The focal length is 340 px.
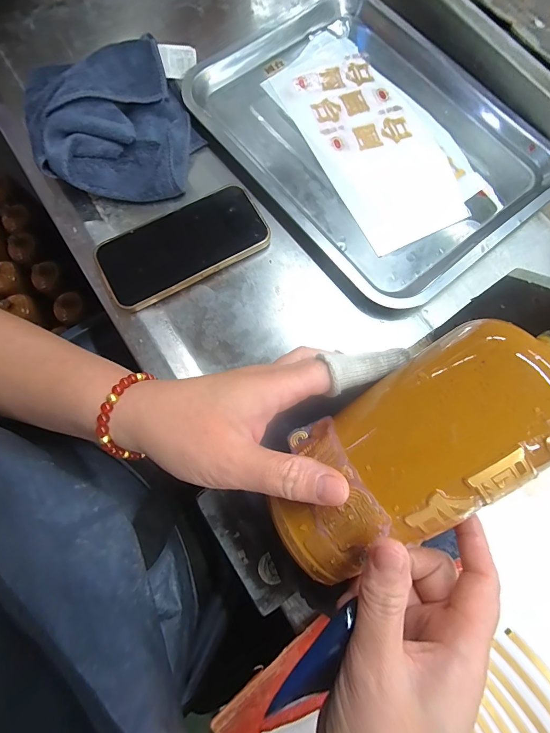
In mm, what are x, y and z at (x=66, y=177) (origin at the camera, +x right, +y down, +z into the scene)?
(-198, -181, 328)

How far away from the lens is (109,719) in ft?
0.510

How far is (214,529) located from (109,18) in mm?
602

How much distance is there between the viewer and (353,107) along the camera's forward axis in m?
0.369

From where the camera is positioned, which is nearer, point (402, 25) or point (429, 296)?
point (429, 296)

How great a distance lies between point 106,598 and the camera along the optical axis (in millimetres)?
188

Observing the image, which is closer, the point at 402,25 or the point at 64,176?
the point at 64,176

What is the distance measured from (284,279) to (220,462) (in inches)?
8.30

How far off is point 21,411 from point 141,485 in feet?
0.403

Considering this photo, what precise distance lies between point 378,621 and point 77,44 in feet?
2.063

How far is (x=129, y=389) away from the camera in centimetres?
19.5

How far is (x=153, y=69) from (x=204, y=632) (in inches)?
22.11

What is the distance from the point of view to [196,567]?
1.008 feet

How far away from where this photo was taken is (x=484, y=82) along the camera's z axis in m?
0.356

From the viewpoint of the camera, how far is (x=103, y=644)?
0.172 meters

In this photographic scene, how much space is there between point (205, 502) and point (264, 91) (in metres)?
0.437

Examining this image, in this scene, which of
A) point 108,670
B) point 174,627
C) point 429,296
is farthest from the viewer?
point 429,296

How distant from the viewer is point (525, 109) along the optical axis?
1.119ft

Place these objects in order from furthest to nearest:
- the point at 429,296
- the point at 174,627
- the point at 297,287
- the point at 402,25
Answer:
the point at 402,25
the point at 297,287
the point at 429,296
the point at 174,627

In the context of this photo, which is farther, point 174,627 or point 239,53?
point 239,53

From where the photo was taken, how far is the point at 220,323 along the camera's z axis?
318 mm

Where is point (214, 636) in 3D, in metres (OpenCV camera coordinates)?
(-0.058, 0.260, 0.331)

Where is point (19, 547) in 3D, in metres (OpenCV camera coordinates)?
(-0.119, 0.085, 0.164)
